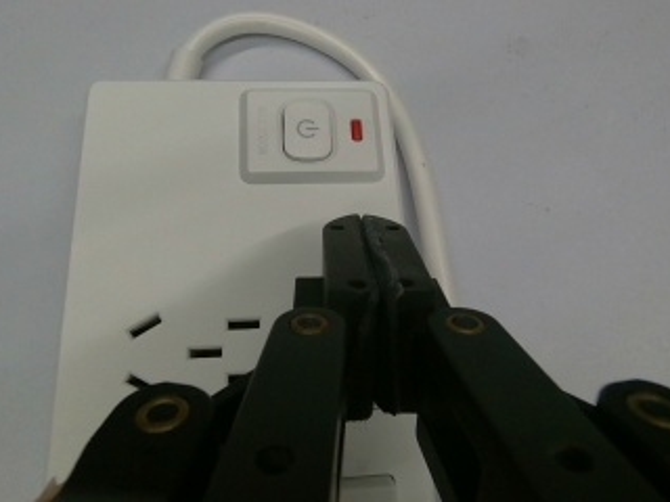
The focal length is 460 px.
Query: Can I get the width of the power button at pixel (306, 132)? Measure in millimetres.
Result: 13 millimetres
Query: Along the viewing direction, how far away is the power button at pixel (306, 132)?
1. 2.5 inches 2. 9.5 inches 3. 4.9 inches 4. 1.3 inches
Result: 3
